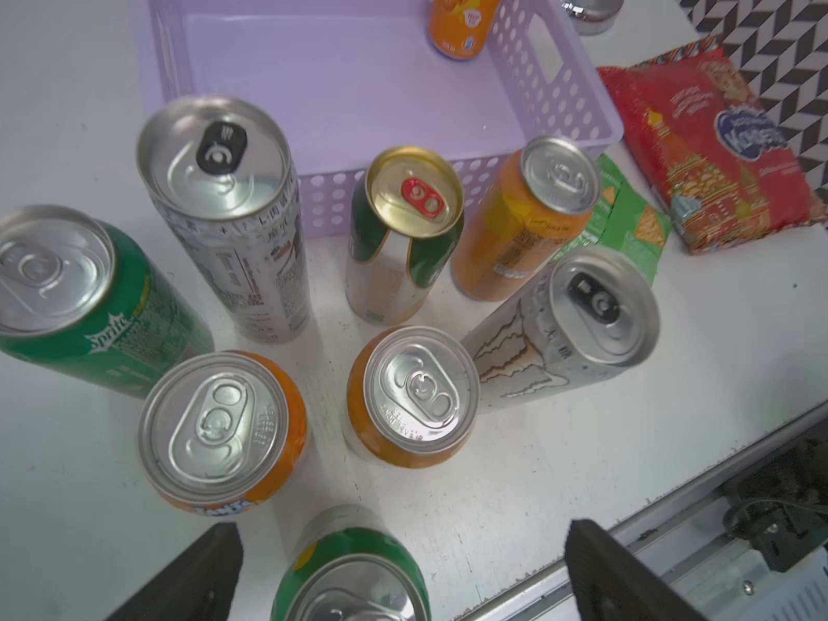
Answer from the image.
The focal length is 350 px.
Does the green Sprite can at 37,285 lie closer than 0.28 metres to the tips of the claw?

yes

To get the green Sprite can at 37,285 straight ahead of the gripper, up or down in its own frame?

up

